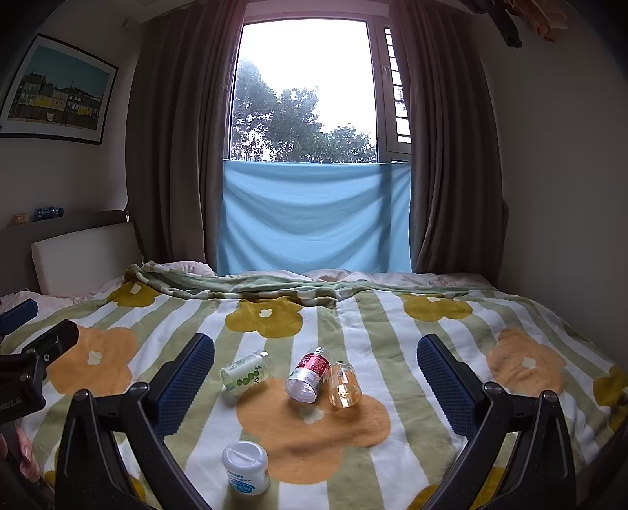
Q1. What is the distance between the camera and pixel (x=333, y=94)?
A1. Approx. 114.9 centimeters

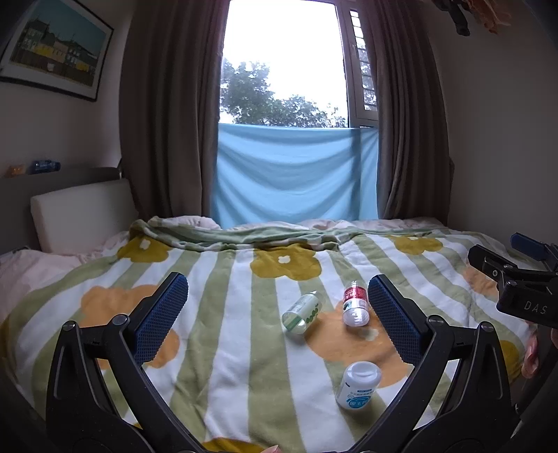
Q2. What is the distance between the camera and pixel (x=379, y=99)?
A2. Approx. 111.4 centimeters

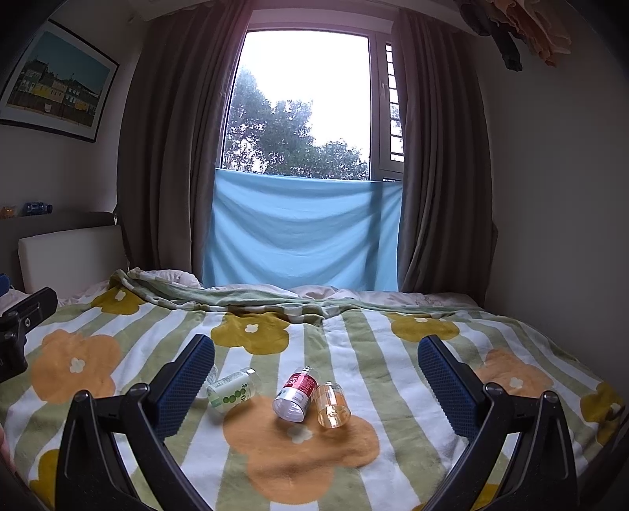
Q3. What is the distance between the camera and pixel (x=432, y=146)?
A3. Approx. 102.5 centimeters

